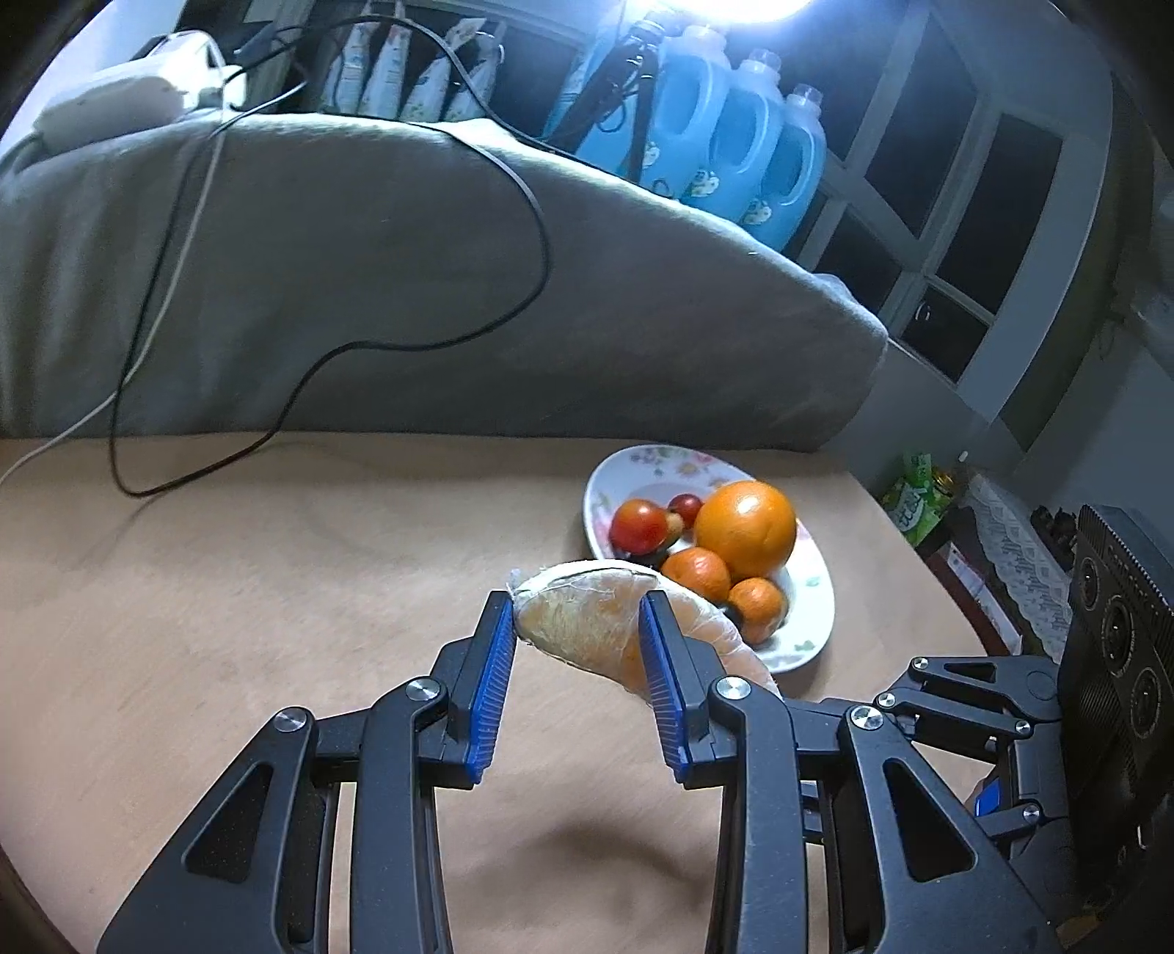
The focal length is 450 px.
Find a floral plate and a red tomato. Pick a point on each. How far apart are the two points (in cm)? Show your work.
Floral plate: at (654, 472), depth ≈ 31.0 cm
Red tomato: at (637, 525), depth ≈ 23.2 cm
Offset across the image ≈ 3.7 cm
Depth offset = 31.0 − 23.2 = 7.8 cm
Total distance = √(offset across the image² + depth offset²) = √(3.7² + 7.8²) = 8.6 cm
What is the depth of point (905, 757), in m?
0.050
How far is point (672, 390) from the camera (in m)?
0.345
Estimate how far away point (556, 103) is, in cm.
42.0
